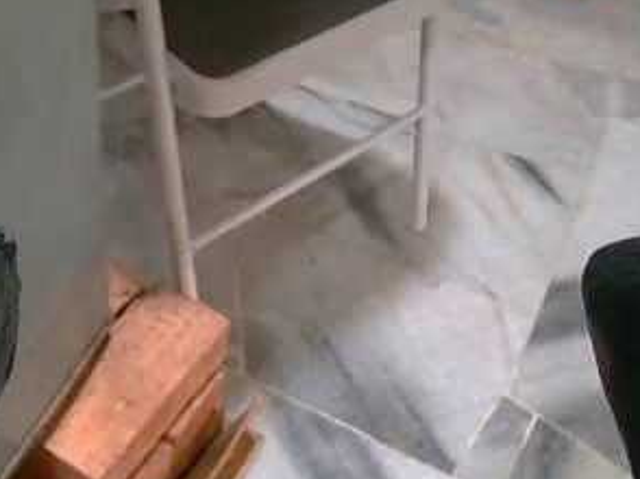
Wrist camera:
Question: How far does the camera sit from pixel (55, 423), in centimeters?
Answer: Around 72.4 centimeters.

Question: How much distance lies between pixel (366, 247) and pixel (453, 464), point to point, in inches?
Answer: About 12.7 inches apart.

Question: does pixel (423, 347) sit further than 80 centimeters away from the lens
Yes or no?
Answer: Yes.

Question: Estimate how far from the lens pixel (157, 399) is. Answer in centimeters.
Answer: I'd estimate 76.1 centimeters.

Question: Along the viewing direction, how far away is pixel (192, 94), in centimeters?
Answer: Estimated at 78.0 centimeters.

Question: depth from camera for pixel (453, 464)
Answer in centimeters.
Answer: 98.3 centimeters, roughly.

